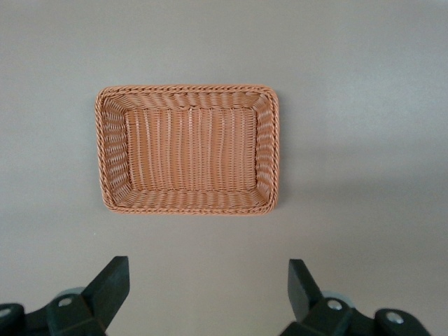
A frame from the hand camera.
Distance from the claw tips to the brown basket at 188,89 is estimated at 40.1 cm.
